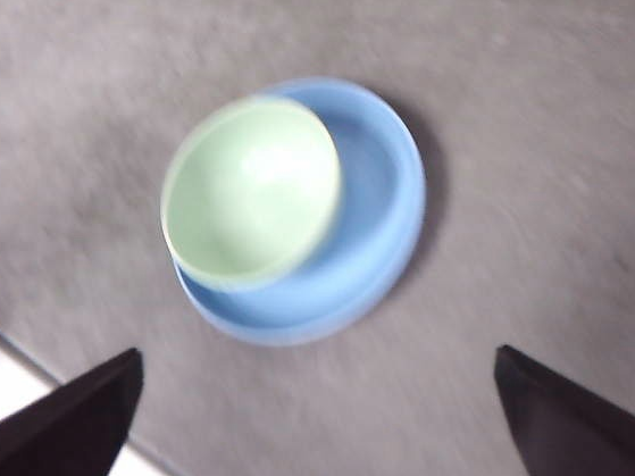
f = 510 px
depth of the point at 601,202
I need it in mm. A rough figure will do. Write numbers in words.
three hundred five millimetres
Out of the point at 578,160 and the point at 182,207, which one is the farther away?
the point at 182,207
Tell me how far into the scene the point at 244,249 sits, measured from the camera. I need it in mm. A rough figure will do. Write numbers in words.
three hundred seventy-seven millimetres
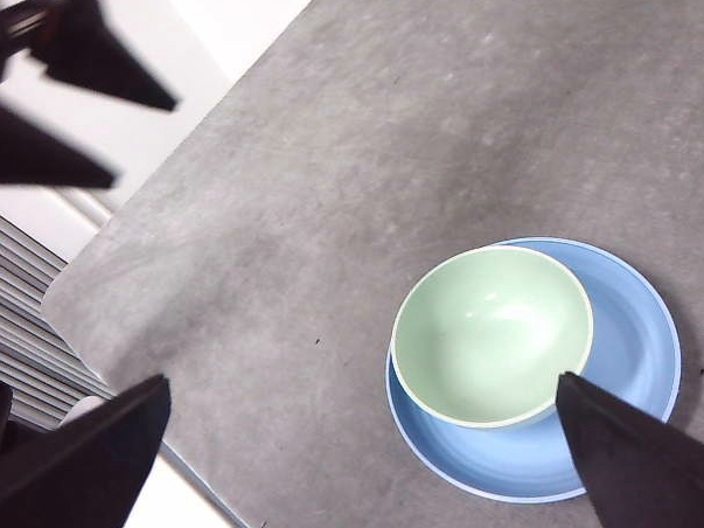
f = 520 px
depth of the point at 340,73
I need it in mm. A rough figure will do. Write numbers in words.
seven hundred fifty millimetres
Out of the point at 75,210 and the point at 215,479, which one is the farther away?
the point at 75,210
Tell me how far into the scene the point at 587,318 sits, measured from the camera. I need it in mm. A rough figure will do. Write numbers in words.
three hundred thirty-three millimetres
